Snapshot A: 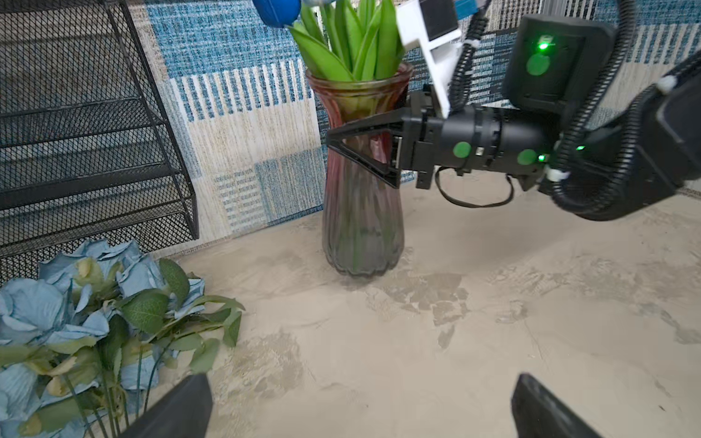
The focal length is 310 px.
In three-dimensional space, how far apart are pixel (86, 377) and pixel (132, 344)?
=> 3.9 centimetres
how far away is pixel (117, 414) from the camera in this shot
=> 29.7 centimetres
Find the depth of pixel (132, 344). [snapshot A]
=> 30.6 centimetres
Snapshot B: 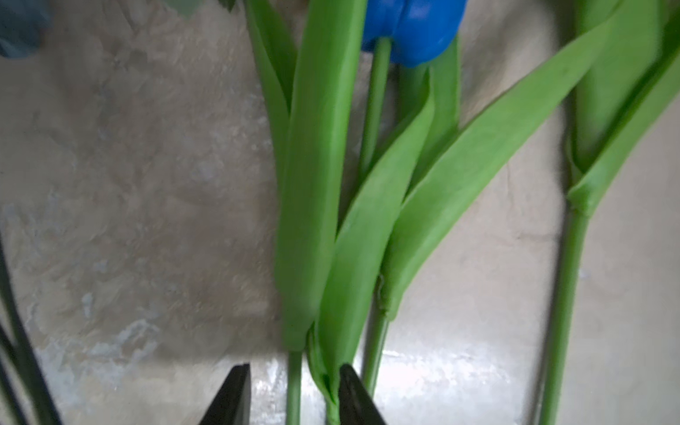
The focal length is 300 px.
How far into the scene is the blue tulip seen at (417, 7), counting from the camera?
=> 7.8 centimetres
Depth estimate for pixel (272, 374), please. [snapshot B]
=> 11.1 centimetres
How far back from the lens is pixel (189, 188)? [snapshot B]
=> 9.9 centimetres
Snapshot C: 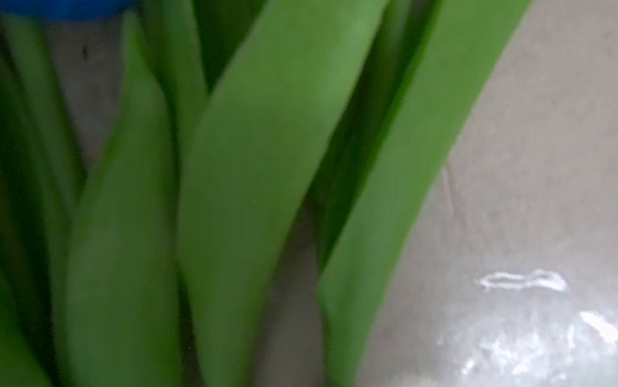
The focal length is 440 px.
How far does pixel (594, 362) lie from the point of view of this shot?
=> 9.1 centimetres
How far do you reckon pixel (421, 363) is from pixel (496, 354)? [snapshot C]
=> 1.6 centimetres
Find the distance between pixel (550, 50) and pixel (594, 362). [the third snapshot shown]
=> 6.2 centimetres
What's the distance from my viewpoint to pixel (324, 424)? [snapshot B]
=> 11.6 centimetres
